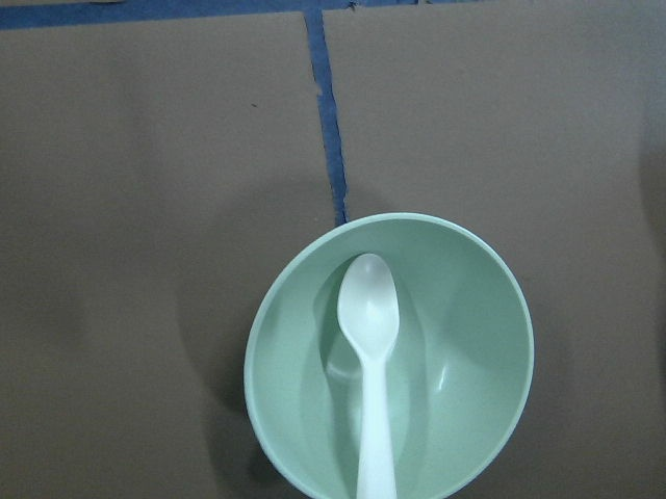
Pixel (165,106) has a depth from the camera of 0.23 m.
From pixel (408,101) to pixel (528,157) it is 0.08 m.
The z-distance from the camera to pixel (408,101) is 0.26 m.
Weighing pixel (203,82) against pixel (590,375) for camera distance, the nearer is pixel (203,82).
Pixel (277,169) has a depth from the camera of 0.25 m.
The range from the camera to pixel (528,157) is 0.28 m.
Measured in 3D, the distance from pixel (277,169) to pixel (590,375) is 0.23 m.
